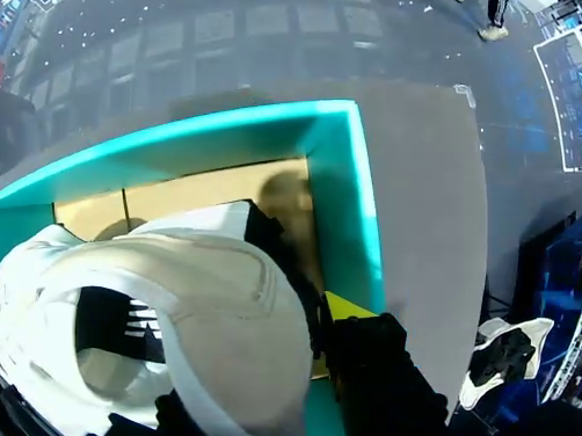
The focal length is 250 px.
camera-to-spot at pixel x=462, y=64 distance: 272 millimeters.
camera range to the spot at pixel x=307, y=200: 257 millimeters.
the spot at pixel x=317, y=131 to the box at x=348, y=204 dist: 51 millimeters.
greater camera distance (the spot at pixel x=317, y=131, the spot at pixel x=257, y=172): The spot at pixel x=257, y=172.
the box at x=348, y=204 observed depth: 148 millimeters.
the spot at pixel x=477, y=140 depth: 284 millimeters.
the spot at pixel x=208, y=63 range from camera: 239 millimeters.
distance from camera to the spot at pixel x=458, y=293: 301 millimeters.
